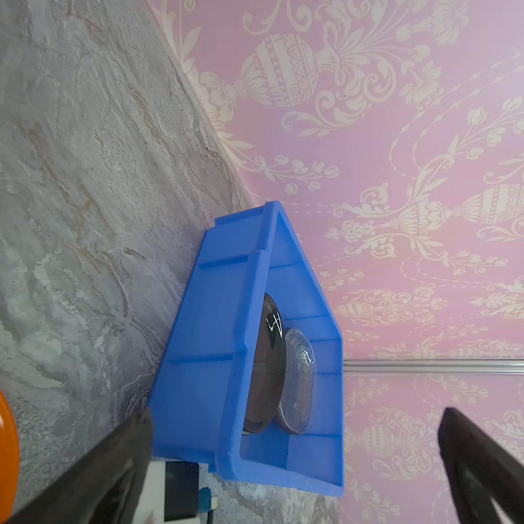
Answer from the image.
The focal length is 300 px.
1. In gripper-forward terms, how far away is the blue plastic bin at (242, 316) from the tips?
The fingertips would draw level with the blue plastic bin at (242, 316) after a forward move of 0.131 m.
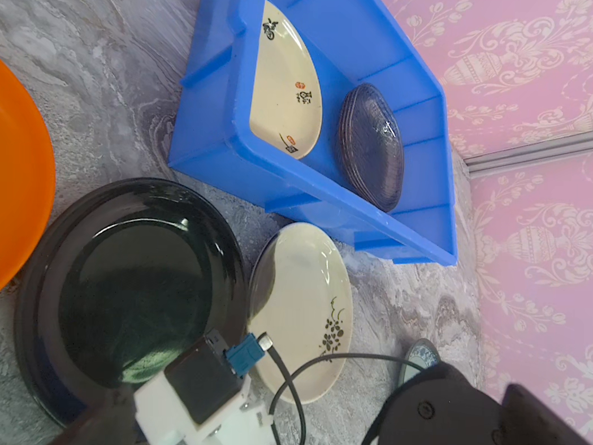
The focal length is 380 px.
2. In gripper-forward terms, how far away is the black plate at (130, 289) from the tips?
The fingertips would draw level with the black plate at (130, 289) after a forward move of 0.128 m.
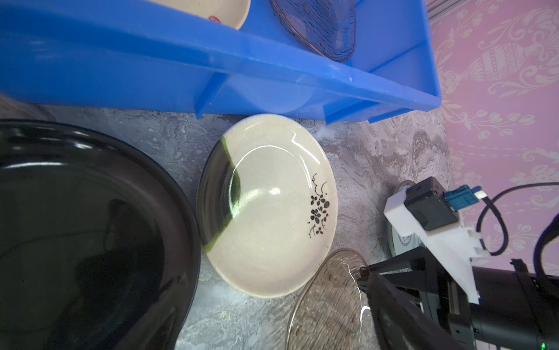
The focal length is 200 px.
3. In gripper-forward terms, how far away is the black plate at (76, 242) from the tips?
The fingertips would draw level with the black plate at (76, 242) after a forward move of 0.019 m.
